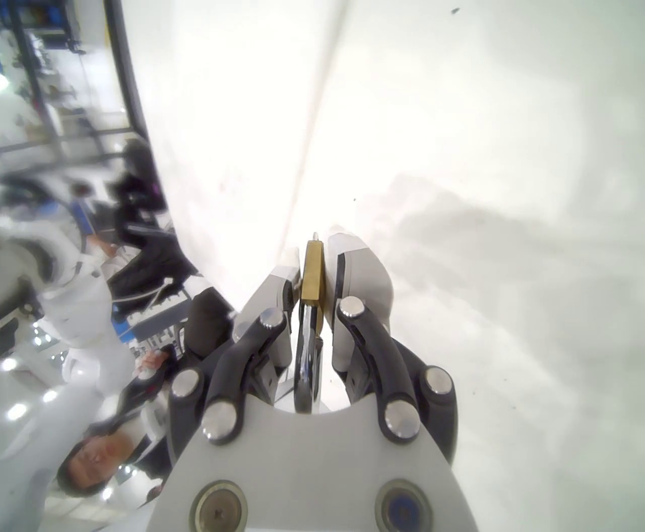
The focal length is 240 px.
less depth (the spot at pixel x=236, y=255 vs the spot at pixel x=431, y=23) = spot at pixel x=431, y=23
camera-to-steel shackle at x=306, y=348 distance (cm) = 9.7
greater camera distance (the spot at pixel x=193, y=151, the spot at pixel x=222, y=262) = spot at pixel x=222, y=262
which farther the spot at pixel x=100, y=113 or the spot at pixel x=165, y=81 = spot at pixel x=100, y=113
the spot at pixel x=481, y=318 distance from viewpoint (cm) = 13.3
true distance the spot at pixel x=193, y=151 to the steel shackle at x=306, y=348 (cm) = 30.4
